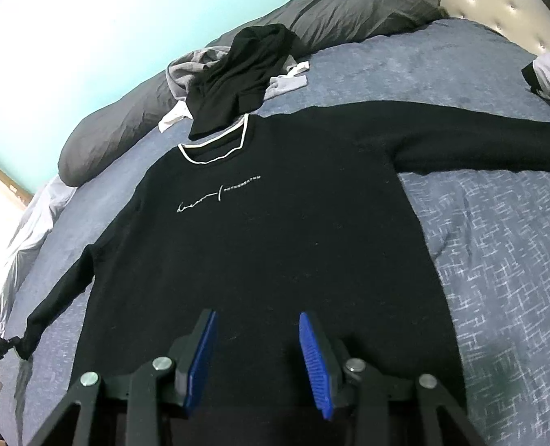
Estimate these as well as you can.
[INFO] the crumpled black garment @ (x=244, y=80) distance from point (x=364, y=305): 62.0 centimeters
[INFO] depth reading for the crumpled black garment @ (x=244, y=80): 57.9 centimeters
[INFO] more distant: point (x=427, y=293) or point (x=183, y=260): point (x=183, y=260)
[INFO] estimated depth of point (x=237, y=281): 21.9 centimeters
